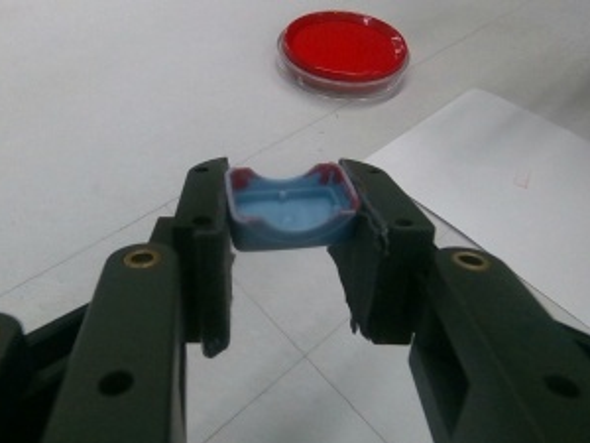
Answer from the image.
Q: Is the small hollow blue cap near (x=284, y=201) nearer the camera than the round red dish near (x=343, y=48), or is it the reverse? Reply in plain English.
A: Between the round red dish near (x=343, y=48) and the small hollow blue cap near (x=284, y=201), the nearer to the camera turns out to be the small hollow blue cap.
